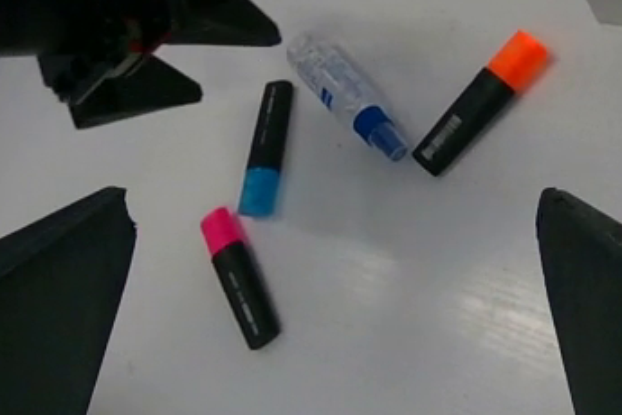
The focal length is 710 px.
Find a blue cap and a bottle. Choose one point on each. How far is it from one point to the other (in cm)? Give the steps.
Blue cap: at (262, 181), depth ≈ 49.9 cm
Bottle: at (327, 69), depth ≈ 49.0 cm
Difference in the image plane ≈ 9.1 cm
Depth difference = 49.9 - 49.0 = 0.9 cm
Total distance = √(difference in the image plane² + depth difference²) = √(9.1² + 0.9²) = 9.1 cm
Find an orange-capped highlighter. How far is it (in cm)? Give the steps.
Location: (521, 56)
Edge pixels: (423, 165), (539, 41)
Apparent span = √((539 - 423)² + (165 - 41)²) = 170 px
Physical span ≈ 10.4 cm
Distance = focal length · physical span / apparent span = 710 · 10.4 / 170 = 43.4 cm
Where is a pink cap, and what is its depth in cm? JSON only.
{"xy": [222, 228], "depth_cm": 50.0}
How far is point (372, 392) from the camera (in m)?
0.411
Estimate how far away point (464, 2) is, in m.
0.490
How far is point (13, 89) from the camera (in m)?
0.743
